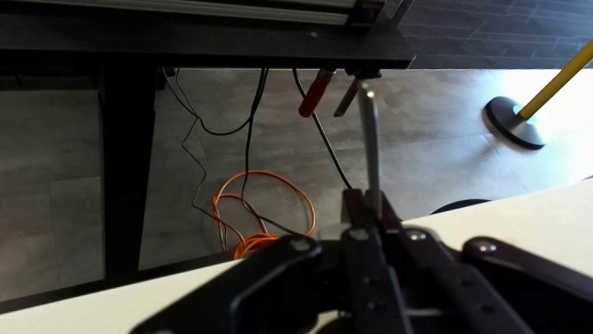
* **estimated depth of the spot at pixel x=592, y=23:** 3.53 meters
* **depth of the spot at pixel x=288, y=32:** 0.43 meters
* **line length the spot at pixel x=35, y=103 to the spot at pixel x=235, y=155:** 0.63 meters
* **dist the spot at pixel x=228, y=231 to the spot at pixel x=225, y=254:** 0.10 meters
